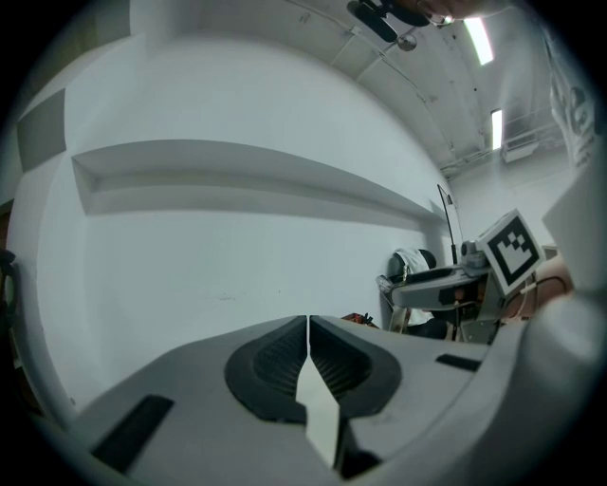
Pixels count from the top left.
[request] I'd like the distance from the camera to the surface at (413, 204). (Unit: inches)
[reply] Maybe 37.1 inches.
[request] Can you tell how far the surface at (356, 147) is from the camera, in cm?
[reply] The surface at (356, 147) sits about 62.4 centimetres away.
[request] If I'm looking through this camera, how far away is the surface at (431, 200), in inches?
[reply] Somewhere near 46.9 inches.
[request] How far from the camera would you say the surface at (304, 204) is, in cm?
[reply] The camera is 62.4 centimetres from the surface at (304, 204).
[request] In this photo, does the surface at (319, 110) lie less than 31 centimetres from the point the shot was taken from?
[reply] No.
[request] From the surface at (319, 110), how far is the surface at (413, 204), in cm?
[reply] About 94.2 centimetres.
